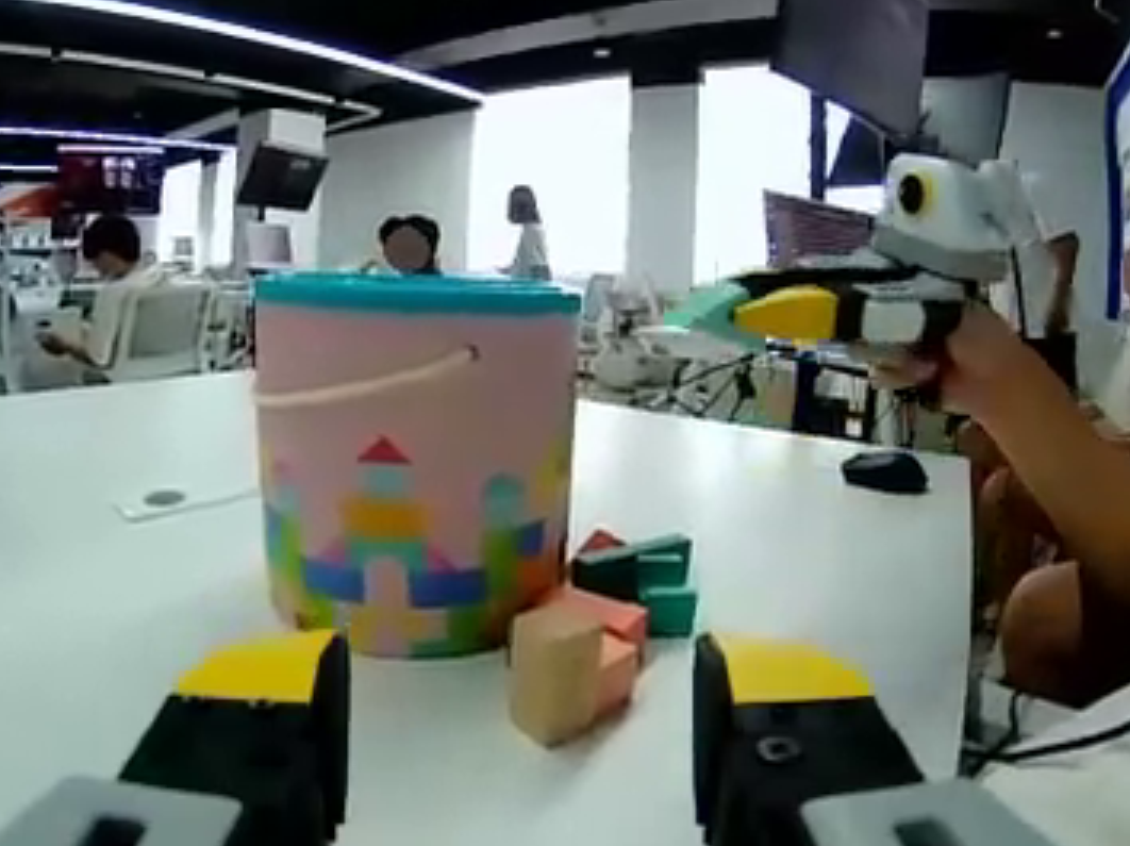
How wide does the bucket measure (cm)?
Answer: 17.1 centimetres
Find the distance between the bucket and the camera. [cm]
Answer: 32.0 centimetres
